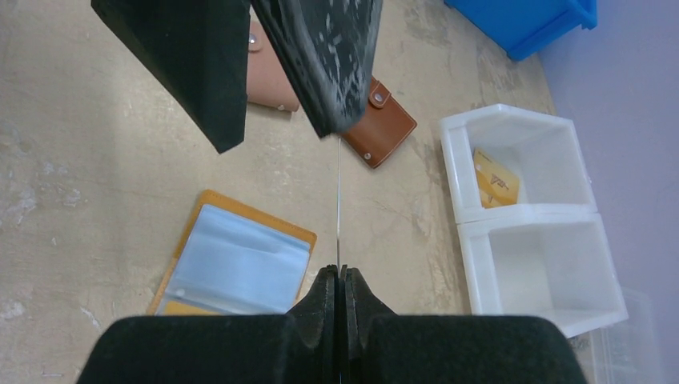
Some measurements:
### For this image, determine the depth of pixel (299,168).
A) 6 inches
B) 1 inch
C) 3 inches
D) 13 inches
D

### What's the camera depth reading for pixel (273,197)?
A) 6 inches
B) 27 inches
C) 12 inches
C

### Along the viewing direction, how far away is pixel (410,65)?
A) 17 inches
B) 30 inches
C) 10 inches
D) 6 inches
A

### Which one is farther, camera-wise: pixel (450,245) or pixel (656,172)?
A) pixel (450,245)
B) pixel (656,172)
B

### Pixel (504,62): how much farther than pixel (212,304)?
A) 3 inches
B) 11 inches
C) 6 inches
B

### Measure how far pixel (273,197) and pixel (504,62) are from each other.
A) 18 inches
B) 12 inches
A

